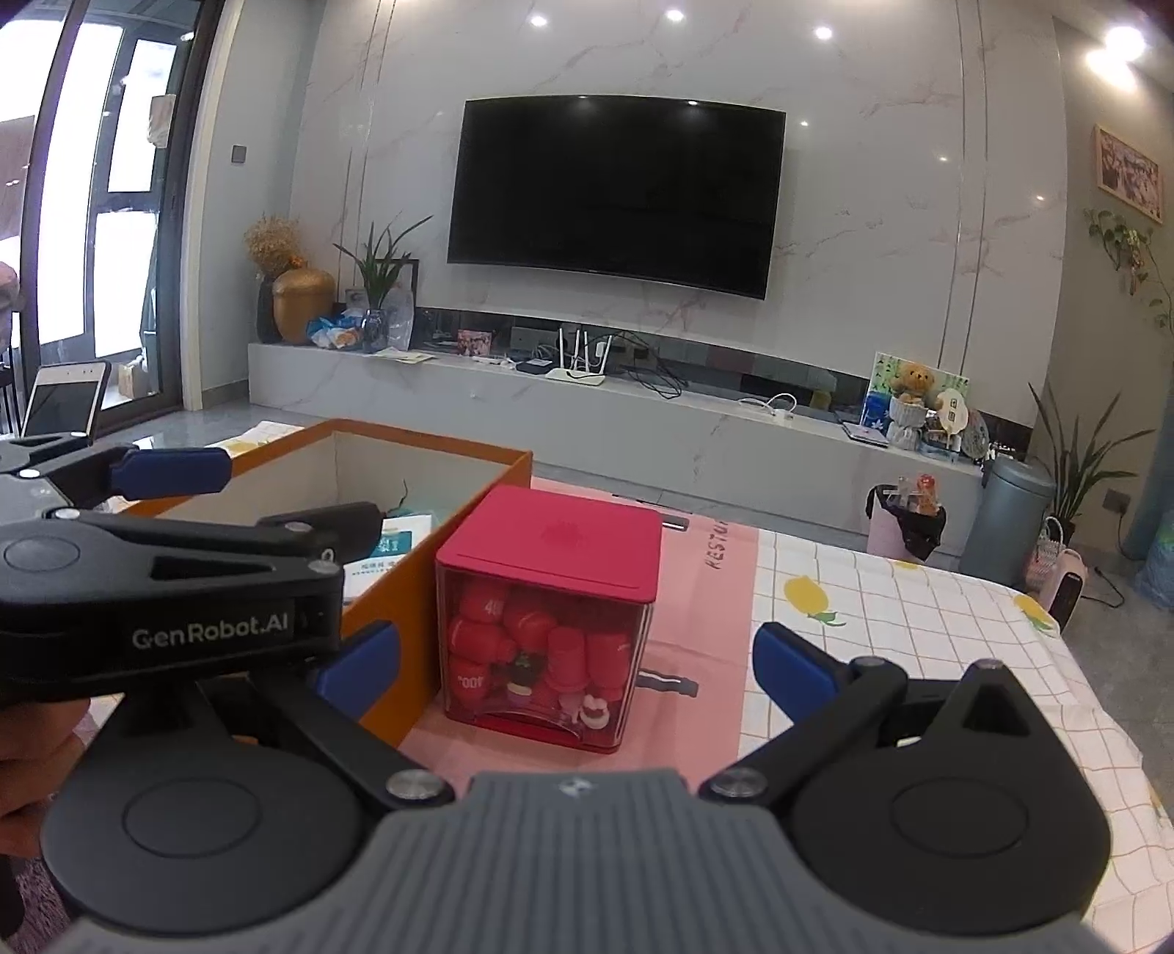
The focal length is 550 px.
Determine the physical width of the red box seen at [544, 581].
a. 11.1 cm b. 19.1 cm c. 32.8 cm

a

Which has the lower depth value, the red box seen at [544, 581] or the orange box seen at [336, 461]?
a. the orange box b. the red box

b

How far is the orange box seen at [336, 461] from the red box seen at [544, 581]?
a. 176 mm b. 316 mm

b

